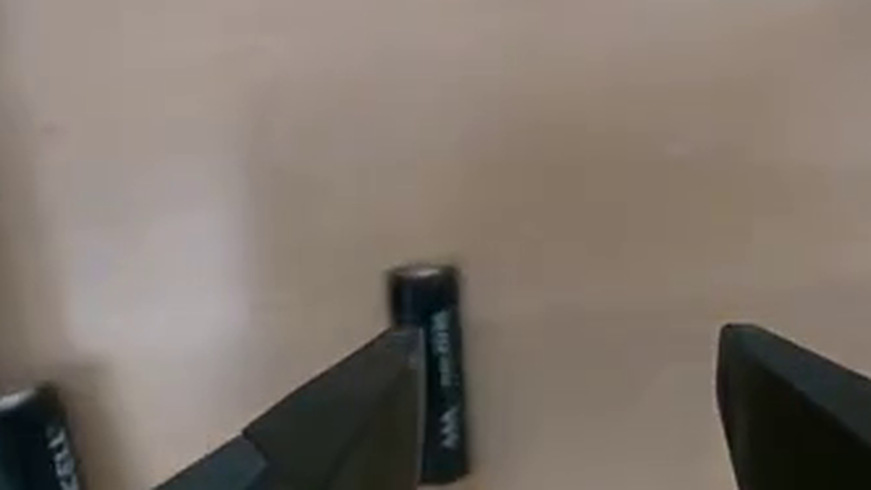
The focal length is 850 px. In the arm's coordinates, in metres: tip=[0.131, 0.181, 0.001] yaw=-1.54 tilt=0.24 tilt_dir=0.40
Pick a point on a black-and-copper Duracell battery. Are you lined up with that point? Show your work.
Black-and-copper Duracell battery: at (423, 281)
Where the gripper would land: (585, 335)
Error right in the image ≈ -0.023 m
Error up in the image ≈ 0.008 m
Image right, in the arm's axes = (cos(yaw), sin(yaw)) = (cos(-1.54), sin(-1.54)) = (0.031, -1.000)
Image up, in the arm's axes = (-sin(yaw), cos(yaw)) = (1.000, 0.031)
Move = error right × image right + error up × image up = -0.023 × (0.031, -1.000) + 0.008 × (1.000, 0.031) = (0.007, 0.023) m
New position = tip + move = (0.131, 0.181) + (0.007, 0.023) = (0.138, 0.204) m
Distance to move = √(0.007² + 0.023²) = 0.024 m
Lined up (within 0.02 m)? 0.024 ≥ 0.02, so no
